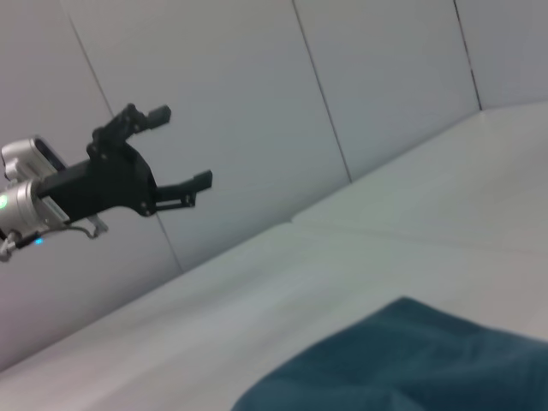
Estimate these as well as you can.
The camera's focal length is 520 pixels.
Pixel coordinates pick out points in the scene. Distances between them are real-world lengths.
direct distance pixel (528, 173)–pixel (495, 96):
54 centimetres
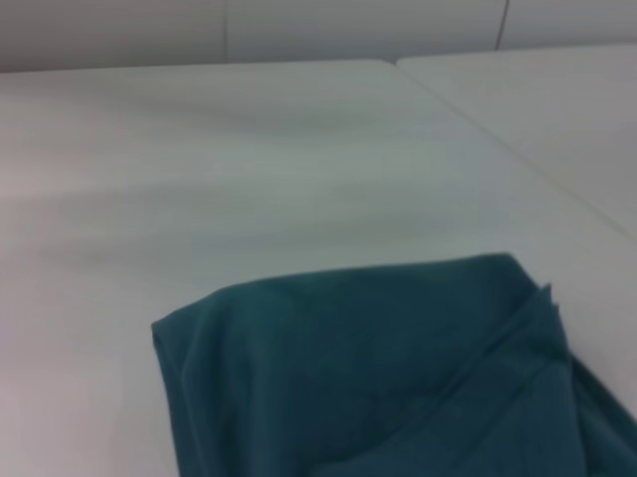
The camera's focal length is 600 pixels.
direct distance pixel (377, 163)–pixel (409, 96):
19 centimetres
